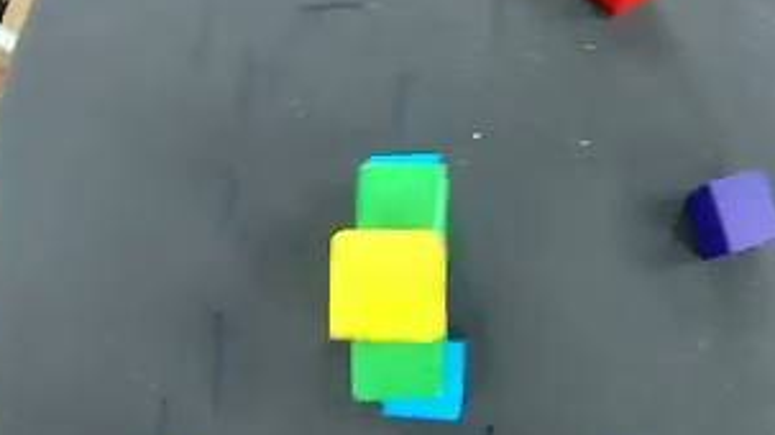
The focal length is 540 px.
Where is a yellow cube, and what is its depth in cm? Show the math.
Pixel: (384, 272)
Opposite edges: (331, 286), (443, 286)
Span in the image = 443 - 331 = 112 px
Real span ≈ 3.2 cm
Distance from the camera = focal length · real span / span in the image = 540 · 3.2 / 112 = 15.4 cm
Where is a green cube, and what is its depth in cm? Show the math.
Pixel: (390, 369)
Opposite edges: (351, 371), (443, 371)
Span in the image = 443 - 351 = 92 px
Real span ≈ 3.1 cm
Distance from the camera = focal length · real span / span in the image = 540 · 3.1 / 92 = 18.2 cm
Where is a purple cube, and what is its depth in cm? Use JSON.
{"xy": [732, 211], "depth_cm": 18.7}
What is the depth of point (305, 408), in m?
0.24
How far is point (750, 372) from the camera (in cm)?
20.7
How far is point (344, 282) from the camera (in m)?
0.15
